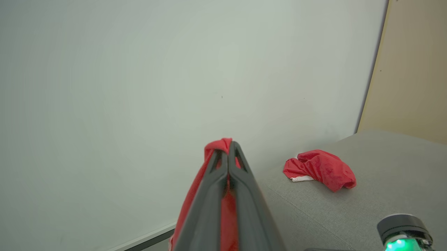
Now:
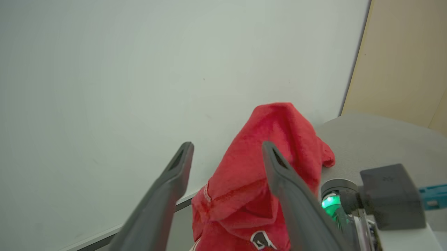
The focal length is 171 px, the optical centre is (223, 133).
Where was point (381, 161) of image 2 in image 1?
[404, 180]
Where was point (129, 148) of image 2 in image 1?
[149, 160]
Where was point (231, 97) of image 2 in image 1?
[248, 111]
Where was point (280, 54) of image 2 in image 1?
[296, 69]
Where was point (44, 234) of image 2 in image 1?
[66, 241]
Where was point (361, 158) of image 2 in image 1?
[383, 175]
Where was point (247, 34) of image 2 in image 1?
[264, 51]
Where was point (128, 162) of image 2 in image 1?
[148, 173]
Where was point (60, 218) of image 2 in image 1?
[82, 226]
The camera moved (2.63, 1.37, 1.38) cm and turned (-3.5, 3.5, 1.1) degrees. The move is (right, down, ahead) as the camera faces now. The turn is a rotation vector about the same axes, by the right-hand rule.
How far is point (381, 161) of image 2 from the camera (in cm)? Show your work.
Match in image 1: (404, 180)
Lens distortion: too large to triangulate
Depth by eye ≈ 55.4 cm
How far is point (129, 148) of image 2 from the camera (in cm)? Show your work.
Match in image 1: (149, 160)
Lens distortion: small
Without the rotation = (149, 160) rotated by (3.5, -3.5, -1.1) degrees = (137, 152)
Shift in x = 137 - 129 = 8 px, too small to triangulate
Depth by eye ≈ 59.1 cm
